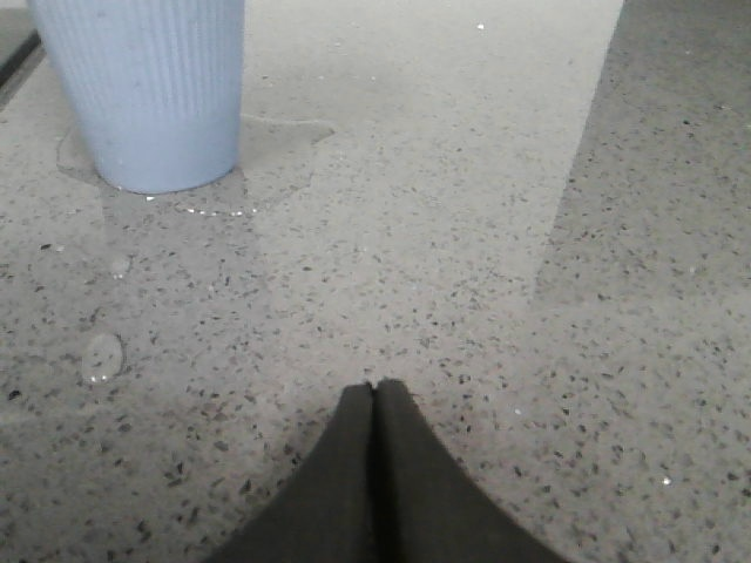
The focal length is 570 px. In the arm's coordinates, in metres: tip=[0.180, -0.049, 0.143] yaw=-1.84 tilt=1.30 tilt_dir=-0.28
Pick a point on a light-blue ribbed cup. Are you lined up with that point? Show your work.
Light-blue ribbed cup: at (149, 69)
Going straight down, the gripper lands at: (382, 490)
Error right in the picture ≈ -0.073 m
Error up in the picture ≈ 0.116 m
Picture right, in the arm's axes = (cos(yaw), sin(yaw)) = (cos(-1.84), sin(-1.84)) = (-0.266, -0.964)
Picture up, in the arm's axes = (-sin(yaw), cos(yaw)) = (0.964, -0.266)
Move = error right × picture right + error up × picture up = -0.073 × (-0.266, -0.964) + 0.116 × (0.964, -0.266) = (0.131, 0.040) m
New position = tip + move = (0.180, -0.049) + (0.131, 0.040) = (0.311, -0.009) m
Distance to move = √(0.131² + 0.040²) = 0.137 m
Lined up (within 0.02 m)? 0.137 ≥ 0.02, so no
